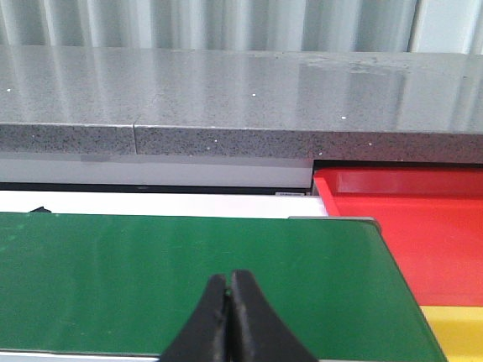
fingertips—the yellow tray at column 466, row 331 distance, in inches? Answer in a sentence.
From the end effector fingertips to the yellow tray at column 466, row 331 it is 10.7 inches.
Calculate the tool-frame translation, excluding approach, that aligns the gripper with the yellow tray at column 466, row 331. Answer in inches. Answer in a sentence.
It's 6.9 inches to the right and 5.4 inches down in the gripper's frame.
